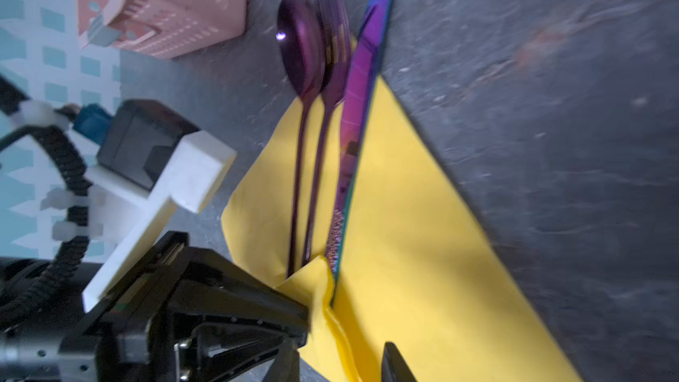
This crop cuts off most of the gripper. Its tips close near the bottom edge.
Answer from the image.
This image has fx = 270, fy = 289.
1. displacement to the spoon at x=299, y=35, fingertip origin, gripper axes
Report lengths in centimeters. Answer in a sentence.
The fingertips need to go 2.0 centimetres to the left, 10.1 centimetres up and 11.5 centimetres forward.
